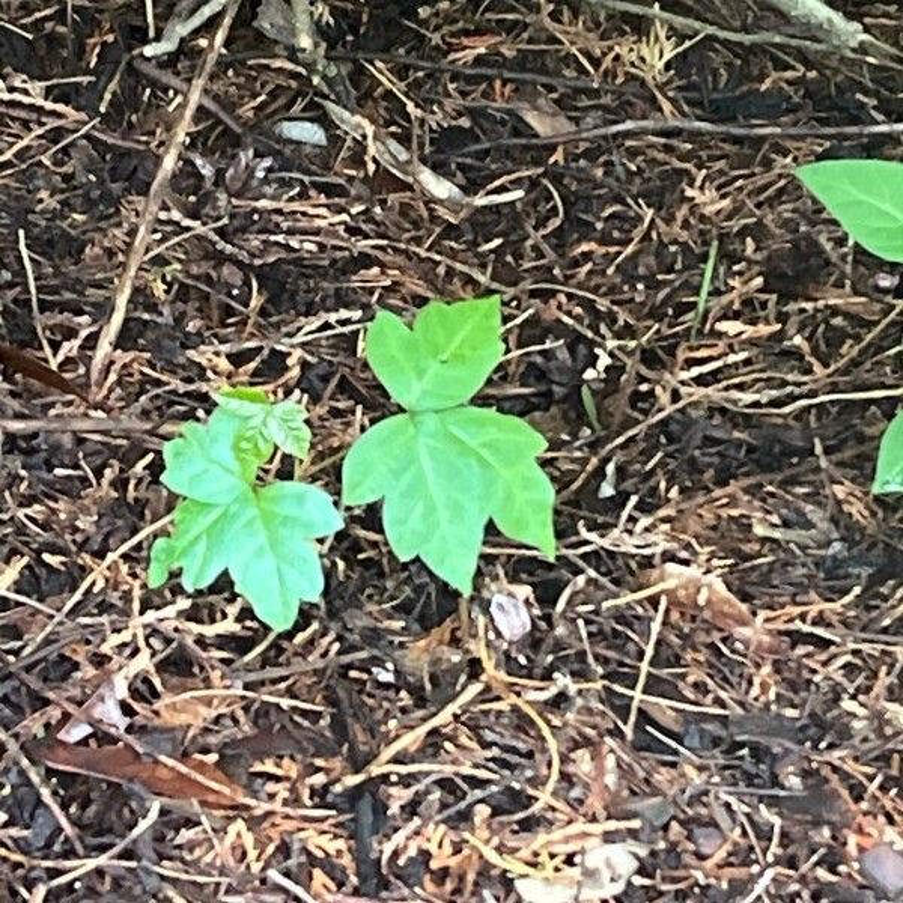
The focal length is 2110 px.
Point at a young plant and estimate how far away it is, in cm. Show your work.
Pixel: (447, 444)
Edge pixels: (426, 306), (468, 592)
Span in the image = sqrt((468 - 426)^2 + (592 - 306)^2) = 289 px
Actual span ≈ 9.6 cm
Distance from the camera = focal length * actual span / span in the image = 2110 * 9.6 / 289 = 70.1 cm
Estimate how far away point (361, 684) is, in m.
0.727
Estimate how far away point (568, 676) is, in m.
0.732
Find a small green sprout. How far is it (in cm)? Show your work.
Pixel: (244, 509)
Edge pixels: (226, 392), (265, 623)
Span in the image = sqrt((265 - 226)^2 + (623 - 392)^2) = 234 px
Actual span ≈ 7.9 cm
Distance from the camera = focal length * actual span / span in the image = 2110 * 7.9 / 234 = 71.2 cm
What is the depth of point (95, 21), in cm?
83.5
